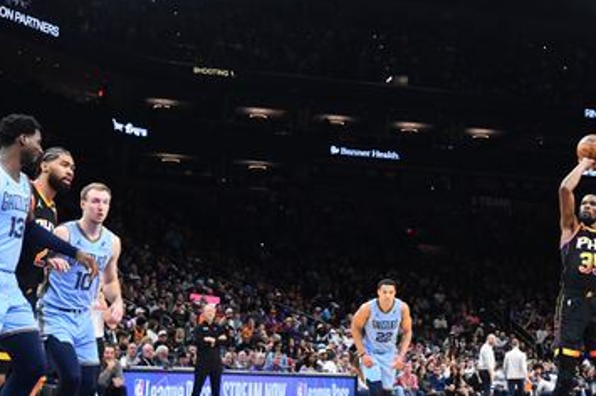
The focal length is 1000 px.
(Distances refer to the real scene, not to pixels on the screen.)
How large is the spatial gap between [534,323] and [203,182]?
11.6 metres

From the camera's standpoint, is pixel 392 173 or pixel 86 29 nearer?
pixel 86 29

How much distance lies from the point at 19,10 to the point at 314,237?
38.5 ft

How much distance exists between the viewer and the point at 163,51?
1242 inches

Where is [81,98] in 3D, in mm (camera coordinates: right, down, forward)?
(-6470, -3042, 31347)

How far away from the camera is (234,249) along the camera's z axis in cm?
3110

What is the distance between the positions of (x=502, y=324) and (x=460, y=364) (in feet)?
34.6

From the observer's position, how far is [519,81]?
3501cm

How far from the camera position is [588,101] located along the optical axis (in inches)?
1361

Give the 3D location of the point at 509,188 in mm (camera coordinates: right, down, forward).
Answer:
(7631, -327, 35548)

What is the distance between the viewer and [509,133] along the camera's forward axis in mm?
35241

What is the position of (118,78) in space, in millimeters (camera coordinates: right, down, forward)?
(-5442, -3702, 31626)

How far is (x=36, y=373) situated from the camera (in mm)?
6294

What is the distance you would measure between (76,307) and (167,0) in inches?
1066

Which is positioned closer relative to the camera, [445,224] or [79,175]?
[79,175]

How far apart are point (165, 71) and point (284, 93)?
12.8ft

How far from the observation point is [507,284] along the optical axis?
111 ft

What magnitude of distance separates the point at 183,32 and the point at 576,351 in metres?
26.2

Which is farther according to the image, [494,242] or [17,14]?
[494,242]

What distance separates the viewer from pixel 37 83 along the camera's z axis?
28.8 m

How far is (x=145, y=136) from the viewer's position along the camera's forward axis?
104 feet
